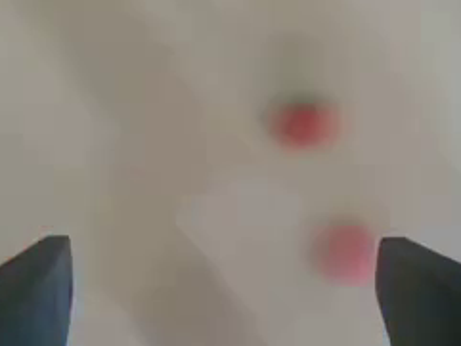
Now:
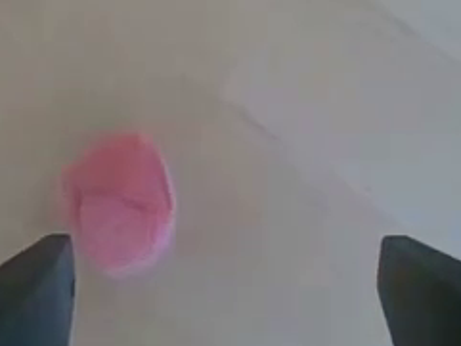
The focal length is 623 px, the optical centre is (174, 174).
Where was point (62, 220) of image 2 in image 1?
[338, 262]
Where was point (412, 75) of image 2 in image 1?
out of view
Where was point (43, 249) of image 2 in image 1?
on the gripper
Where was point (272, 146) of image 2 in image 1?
hidden
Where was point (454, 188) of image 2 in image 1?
out of view
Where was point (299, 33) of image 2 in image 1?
out of view
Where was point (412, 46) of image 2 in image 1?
out of view
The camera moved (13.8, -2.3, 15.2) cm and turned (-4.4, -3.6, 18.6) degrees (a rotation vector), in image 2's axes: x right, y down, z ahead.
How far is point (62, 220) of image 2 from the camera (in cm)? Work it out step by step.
In image 1: (338, 262)
Lens distortion: small
Without the rotation = (338, 262) rotated by (4.4, 3.6, -18.6) degrees = (391, 152)
Disparity in x = 391 - 62 = 329 px
Pixels from centre = 391 - 174 = 217 px
Depth = (focal length * move right - pixels from centre * move ahead) / disparity = (623 * 13.8 - 217 * 15.2) / 329 = (8597.4 - 3298.4) / 329 = 5299 / 329 = 16.1 cm
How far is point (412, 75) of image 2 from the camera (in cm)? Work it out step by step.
In image 1: out of view, so can't triangulate
Estimated depth ≈ 17.8 cm
